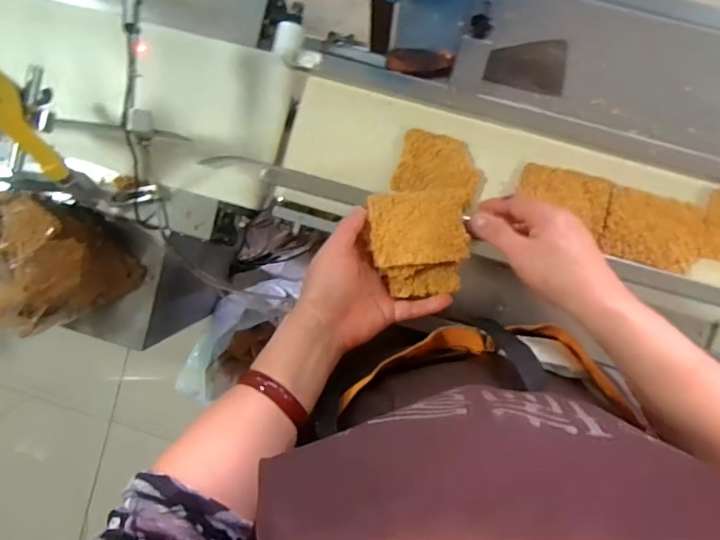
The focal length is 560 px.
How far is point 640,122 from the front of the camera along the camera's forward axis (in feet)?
1.913

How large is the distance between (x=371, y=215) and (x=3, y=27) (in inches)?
18.39

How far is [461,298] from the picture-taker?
0.636m

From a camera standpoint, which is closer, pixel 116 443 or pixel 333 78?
pixel 333 78

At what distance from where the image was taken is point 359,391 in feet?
1.534

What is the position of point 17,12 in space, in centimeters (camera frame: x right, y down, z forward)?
(-37.9, -28.5, 59.3)

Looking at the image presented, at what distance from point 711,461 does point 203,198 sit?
0.497m

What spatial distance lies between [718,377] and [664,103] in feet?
1.045

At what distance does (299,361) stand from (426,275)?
154mm

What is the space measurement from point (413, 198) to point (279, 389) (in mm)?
215

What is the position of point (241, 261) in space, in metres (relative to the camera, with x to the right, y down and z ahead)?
(-0.232, -0.017, 1.073)

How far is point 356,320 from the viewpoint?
0.491m

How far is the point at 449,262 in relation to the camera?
530 millimetres

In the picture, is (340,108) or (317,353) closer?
(317,353)

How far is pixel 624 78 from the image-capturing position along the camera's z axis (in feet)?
1.946

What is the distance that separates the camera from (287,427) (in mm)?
430

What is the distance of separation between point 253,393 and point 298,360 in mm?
45

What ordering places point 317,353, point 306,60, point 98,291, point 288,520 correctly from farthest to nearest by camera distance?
1. point 98,291
2. point 306,60
3. point 317,353
4. point 288,520

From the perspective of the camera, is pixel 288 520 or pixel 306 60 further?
pixel 306 60

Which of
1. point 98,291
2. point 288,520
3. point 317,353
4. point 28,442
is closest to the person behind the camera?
point 288,520

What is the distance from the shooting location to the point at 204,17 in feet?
1.942

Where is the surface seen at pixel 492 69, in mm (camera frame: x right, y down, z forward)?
(131, -201, 575)

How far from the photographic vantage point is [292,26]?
59.3 cm
